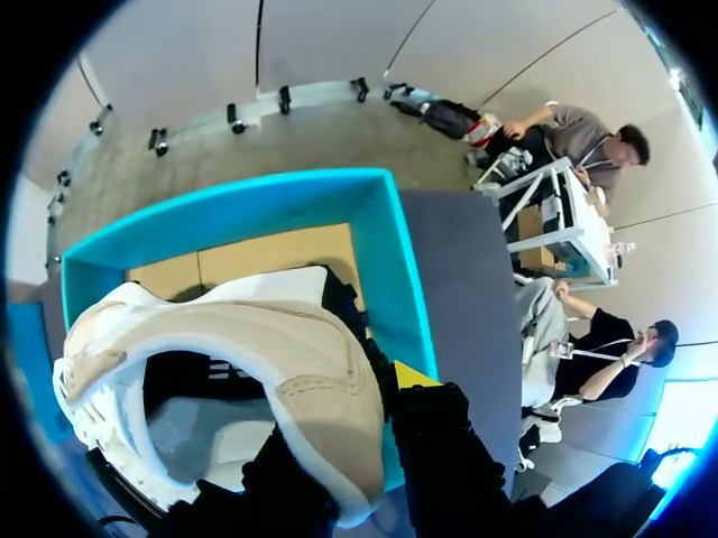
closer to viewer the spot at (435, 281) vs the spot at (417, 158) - the spot at (435, 281)
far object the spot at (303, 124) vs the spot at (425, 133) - the spot at (425, 133)
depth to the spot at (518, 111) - 4.2 feet
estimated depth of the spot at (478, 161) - 4.7 feet
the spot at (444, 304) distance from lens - 1.2 feet
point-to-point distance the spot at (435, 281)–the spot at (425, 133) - 4.7 feet
